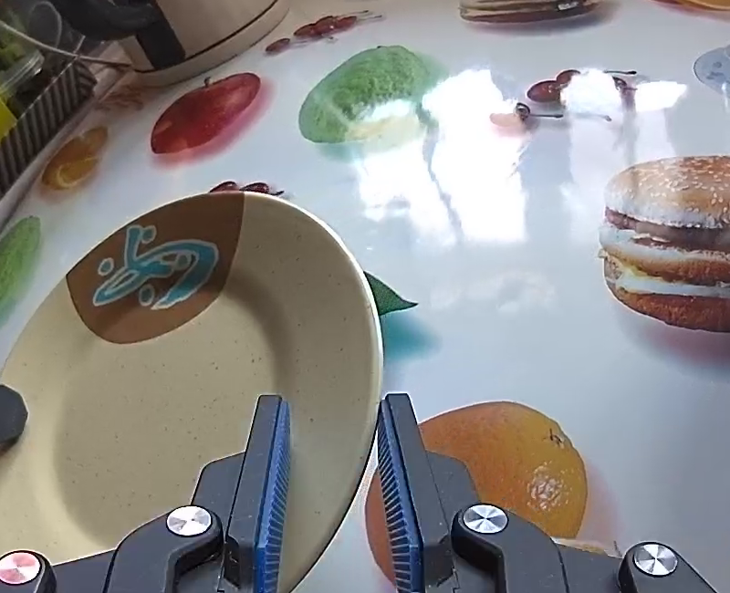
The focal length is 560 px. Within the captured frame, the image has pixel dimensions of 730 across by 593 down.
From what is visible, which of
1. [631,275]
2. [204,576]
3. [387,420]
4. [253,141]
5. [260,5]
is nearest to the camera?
[204,576]

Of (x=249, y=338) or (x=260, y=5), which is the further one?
(x=260, y=5)

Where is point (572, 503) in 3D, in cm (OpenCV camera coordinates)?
(5.9, 5.8, 14.3)

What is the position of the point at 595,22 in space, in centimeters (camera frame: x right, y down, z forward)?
(13.3, -15.2, 27.1)

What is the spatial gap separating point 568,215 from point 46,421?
200 millimetres

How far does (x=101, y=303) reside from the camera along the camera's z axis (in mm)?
180

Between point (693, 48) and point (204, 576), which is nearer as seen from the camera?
point (204, 576)

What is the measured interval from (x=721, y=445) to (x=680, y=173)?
0.111 metres

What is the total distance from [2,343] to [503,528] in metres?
0.304

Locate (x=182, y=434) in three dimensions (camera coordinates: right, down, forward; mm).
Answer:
(-49, 38, 144)

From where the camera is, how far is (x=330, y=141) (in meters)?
0.277

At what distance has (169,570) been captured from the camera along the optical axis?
6.5 cm

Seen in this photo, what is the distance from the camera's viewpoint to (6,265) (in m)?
0.323

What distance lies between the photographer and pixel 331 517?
0.352 ft

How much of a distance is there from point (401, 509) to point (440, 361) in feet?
0.340

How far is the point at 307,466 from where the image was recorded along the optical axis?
11.9 cm

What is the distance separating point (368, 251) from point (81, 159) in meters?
0.273

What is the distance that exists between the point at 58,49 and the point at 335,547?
1.894ft

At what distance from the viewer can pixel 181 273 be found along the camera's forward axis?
174mm

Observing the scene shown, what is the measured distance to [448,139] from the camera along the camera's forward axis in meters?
0.249

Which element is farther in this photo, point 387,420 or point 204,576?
point 387,420

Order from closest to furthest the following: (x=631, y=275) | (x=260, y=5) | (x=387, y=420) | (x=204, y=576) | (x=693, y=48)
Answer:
(x=204, y=576) < (x=387, y=420) < (x=631, y=275) < (x=693, y=48) < (x=260, y=5)

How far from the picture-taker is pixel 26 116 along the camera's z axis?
1.369 feet
